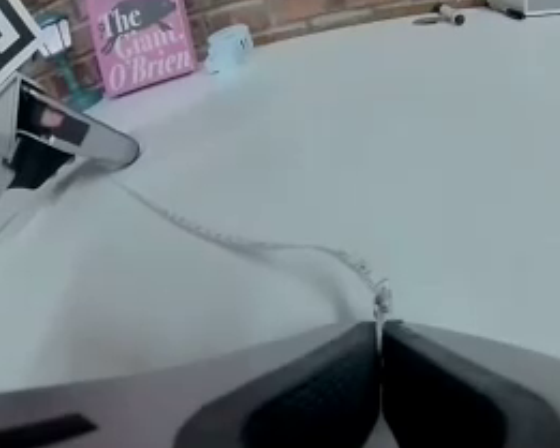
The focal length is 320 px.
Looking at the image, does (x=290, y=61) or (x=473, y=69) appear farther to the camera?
(x=290, y=61)

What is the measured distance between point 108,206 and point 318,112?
7.39 inches

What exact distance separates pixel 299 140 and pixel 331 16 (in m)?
0.389

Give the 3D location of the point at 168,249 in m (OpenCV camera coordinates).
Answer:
(-0.066, 0.016, 0.199)

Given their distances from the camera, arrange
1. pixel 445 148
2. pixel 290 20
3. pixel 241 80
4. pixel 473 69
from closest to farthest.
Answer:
pixel 445 148, pixel 473 69, pixel 241 80, pixel 290 20

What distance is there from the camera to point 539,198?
12.7 centimetres

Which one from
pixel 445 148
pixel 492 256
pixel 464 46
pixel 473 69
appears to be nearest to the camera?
pixel 492 256

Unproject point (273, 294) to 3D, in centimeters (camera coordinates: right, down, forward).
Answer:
(-0.3, 3.2, 15.0)

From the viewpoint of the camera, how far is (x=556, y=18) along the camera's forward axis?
293 mm

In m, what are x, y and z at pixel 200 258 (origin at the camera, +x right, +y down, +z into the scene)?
(-0.043, 0.019, 0.184)

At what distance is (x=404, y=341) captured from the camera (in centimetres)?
9.2

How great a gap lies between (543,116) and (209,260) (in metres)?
0.236

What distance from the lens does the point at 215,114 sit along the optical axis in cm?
33.3

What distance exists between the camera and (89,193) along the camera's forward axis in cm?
29.3

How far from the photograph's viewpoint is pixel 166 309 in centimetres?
16.7

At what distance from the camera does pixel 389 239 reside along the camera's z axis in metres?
0.148

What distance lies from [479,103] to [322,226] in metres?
0.158

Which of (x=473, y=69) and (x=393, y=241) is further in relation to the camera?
(x=473, y=69)

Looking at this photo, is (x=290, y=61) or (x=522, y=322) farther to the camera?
(x=290, y=61)

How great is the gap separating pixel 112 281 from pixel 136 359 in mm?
60

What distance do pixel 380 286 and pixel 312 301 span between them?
0.100 ft

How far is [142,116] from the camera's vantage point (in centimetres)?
40.7

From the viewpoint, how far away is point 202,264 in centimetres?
18.1
